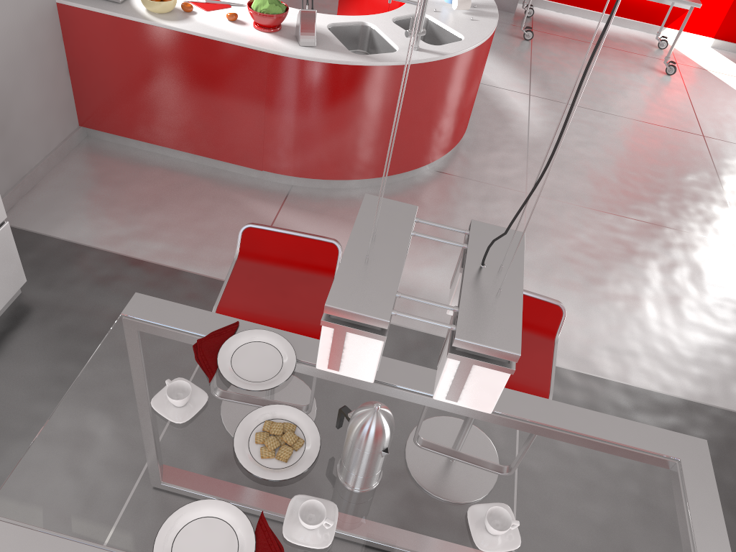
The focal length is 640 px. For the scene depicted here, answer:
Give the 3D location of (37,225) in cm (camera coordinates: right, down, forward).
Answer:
(-179, -27, 344)

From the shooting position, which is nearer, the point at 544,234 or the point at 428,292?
the point at 428,292

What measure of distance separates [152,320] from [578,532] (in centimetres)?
126

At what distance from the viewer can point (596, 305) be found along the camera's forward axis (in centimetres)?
365

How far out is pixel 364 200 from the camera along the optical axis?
116cm

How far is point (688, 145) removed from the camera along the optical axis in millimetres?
5230

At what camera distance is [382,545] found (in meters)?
1.45

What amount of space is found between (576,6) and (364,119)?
4.48m

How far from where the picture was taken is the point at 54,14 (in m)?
3.49

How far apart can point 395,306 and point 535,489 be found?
1854 mm

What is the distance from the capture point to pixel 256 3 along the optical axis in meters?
3.46

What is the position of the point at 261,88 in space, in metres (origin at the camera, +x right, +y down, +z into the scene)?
(-0.59, -1.05, 3.57)

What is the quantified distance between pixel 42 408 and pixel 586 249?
3136mm

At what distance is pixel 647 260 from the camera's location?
4027mm

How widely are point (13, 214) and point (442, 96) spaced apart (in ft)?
8.36

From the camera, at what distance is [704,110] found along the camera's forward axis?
18.9 feet

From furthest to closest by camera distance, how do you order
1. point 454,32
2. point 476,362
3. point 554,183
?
point 554,183
point 454,32
point 476,362

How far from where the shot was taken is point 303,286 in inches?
93.3

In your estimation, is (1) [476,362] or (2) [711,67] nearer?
(1) [476,362]

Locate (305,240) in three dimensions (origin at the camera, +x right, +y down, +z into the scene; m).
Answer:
(-0.24, -0.13, 2.41)

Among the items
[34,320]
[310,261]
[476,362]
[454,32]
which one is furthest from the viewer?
[454,32]

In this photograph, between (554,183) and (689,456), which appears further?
(554,183)

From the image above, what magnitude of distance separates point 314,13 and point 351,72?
1.19 feet
